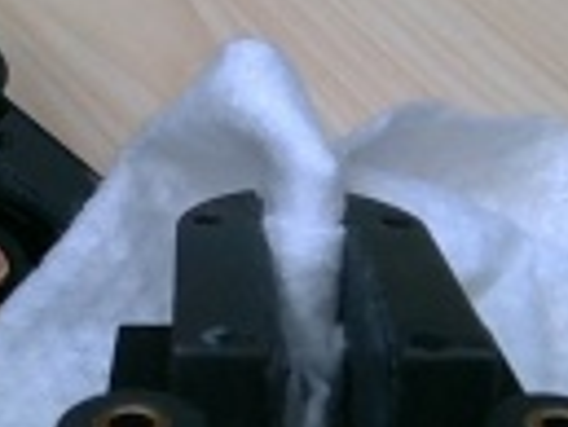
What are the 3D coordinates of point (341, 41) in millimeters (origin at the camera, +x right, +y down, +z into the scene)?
(14, -44, 245)

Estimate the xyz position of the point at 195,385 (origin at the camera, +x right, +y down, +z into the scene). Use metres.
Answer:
(-0.007, 0.013, 0.073)

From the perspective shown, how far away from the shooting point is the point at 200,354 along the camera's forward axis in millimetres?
73

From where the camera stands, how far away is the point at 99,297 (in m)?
0.104

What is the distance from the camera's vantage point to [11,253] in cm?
13.4

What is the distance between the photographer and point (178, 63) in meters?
0.239

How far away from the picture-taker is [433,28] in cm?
24.9

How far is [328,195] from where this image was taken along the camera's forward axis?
0.328ft

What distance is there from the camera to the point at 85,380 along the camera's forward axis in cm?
9.5

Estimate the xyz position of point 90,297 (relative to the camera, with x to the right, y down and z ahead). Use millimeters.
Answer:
(-21, 9, 104)

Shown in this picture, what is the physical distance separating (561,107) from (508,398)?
17.2 centimetres

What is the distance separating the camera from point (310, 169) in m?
0.100

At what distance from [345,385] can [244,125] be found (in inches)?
1.29

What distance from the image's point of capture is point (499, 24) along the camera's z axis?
0.823 ft
